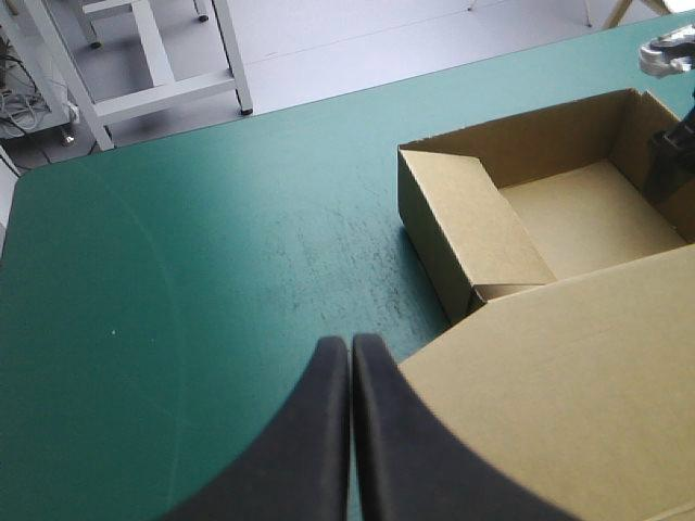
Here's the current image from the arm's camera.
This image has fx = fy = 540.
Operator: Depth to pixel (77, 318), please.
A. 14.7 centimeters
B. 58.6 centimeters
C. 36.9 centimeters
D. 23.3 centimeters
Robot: B
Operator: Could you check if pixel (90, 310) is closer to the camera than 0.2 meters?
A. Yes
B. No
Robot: B
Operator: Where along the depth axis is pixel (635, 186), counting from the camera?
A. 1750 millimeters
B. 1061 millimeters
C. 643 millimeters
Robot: C
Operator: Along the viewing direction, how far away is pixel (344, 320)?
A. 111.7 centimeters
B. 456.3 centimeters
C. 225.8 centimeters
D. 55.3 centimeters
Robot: D
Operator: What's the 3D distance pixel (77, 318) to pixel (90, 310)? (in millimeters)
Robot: 15 millimeters
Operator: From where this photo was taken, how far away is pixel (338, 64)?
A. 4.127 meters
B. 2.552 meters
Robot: B
